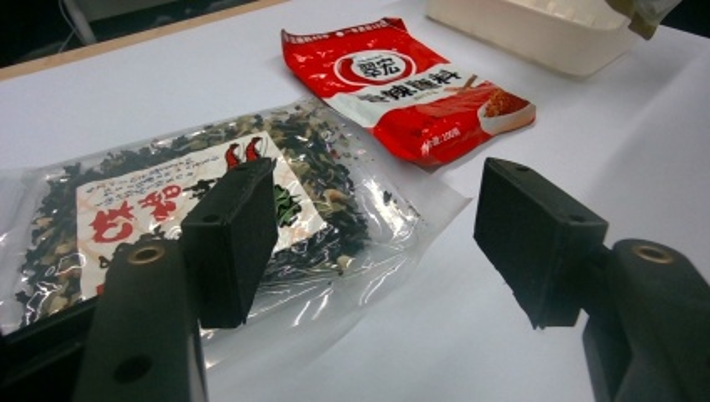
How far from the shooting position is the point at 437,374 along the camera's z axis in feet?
0.56

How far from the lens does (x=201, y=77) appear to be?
34.1 cm

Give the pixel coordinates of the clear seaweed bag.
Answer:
(153,191)

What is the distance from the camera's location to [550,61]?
36.2 cm

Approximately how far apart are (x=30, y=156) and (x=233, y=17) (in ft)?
0.91

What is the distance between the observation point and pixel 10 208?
21.7 cm

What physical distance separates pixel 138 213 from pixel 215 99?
15.1 centimetres

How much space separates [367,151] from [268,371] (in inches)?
5.94

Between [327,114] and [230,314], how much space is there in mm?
220

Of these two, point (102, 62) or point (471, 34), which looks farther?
point (471, 34)

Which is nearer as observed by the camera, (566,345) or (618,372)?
(618,372)

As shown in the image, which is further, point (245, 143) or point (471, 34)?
point (471, 34)

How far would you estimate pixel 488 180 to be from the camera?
101mm

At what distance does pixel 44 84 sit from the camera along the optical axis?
326mm

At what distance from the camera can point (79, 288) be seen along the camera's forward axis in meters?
0.17

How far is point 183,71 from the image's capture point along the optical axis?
350 mm

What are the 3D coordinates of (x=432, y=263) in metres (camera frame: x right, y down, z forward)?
(0.045, 0.036, 0.211)

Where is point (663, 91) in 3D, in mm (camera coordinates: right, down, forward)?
(302, -108, 352)
